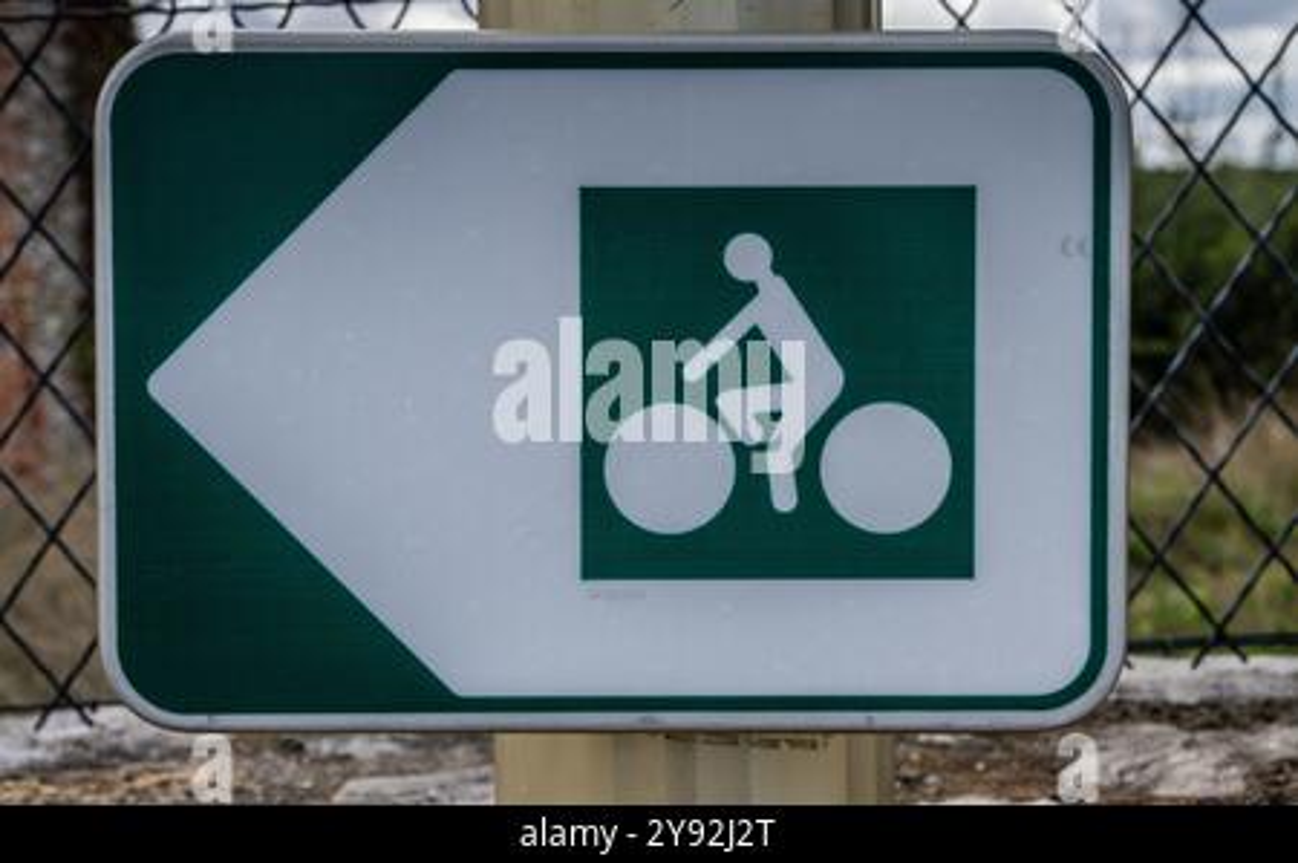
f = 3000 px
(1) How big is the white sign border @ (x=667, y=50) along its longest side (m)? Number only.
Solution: 0.30
